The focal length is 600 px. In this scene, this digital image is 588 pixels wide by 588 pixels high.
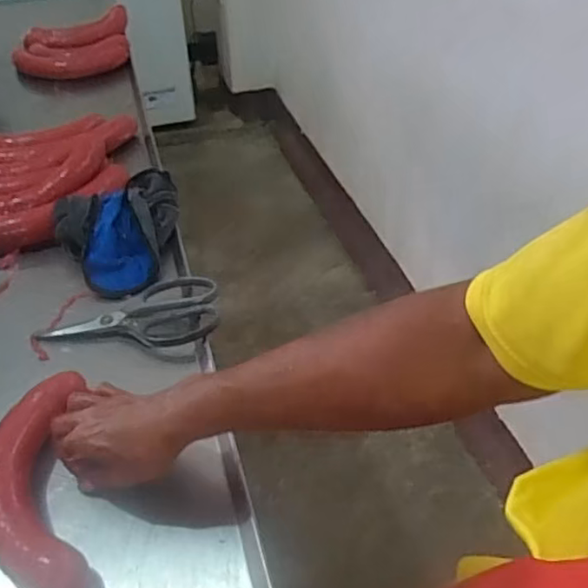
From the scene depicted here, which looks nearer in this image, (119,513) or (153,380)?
(119,513)

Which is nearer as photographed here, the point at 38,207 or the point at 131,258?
the point at 131,258

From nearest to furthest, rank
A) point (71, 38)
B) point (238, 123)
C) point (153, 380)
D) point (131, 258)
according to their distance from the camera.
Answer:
1. point (153, 380)
2. point (131, 258)
3. point (71, 38)
4. point (238, 123)

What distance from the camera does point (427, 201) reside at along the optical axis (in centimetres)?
134.7

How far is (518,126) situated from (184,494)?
2.769ft

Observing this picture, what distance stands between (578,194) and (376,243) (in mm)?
801

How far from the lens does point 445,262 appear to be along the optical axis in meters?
1.41

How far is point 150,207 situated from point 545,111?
69.2 centimetres

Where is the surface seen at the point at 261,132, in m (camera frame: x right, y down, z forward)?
(-0.150, -0.727, 2.748)

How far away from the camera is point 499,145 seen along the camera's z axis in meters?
1.09

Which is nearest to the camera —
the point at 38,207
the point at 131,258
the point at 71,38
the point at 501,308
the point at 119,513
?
the point at 501,308

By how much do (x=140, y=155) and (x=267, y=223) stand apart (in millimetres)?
1248

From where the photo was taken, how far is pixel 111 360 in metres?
0.64

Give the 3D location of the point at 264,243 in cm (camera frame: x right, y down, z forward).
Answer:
(-10.8, -17.7, 214.1)

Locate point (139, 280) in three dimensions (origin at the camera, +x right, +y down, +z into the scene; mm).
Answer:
(-182, -15, 694)

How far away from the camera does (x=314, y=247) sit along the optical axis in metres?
2.16

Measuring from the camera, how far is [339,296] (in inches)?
74.97

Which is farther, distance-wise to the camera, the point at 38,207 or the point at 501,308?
the point at 38,207

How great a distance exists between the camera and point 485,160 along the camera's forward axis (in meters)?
1.13

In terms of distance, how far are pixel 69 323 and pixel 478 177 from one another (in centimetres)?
82.7

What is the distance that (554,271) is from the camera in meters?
0.31

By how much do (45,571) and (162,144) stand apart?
2.20 meters

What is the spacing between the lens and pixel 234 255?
82.71 inches
